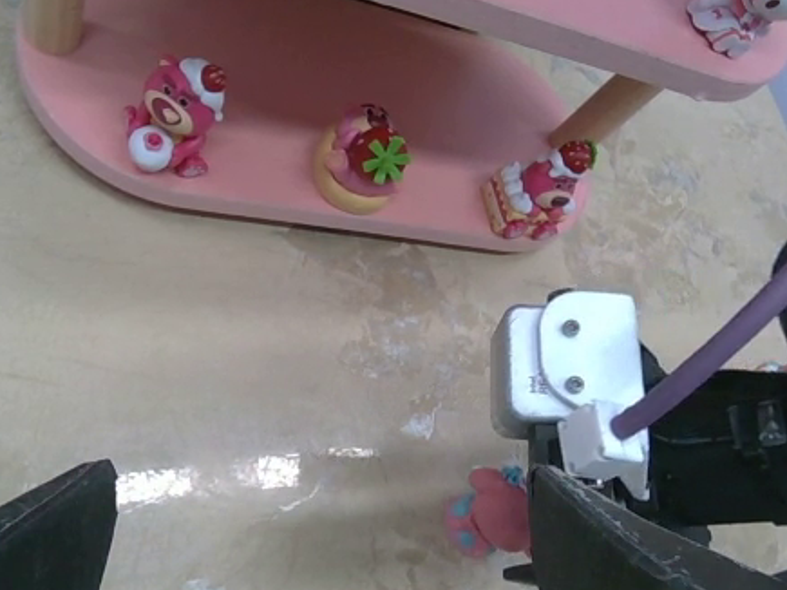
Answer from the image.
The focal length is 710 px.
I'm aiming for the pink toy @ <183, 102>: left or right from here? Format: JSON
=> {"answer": "left"}
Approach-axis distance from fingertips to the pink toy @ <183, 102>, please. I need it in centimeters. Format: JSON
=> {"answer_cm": 24}
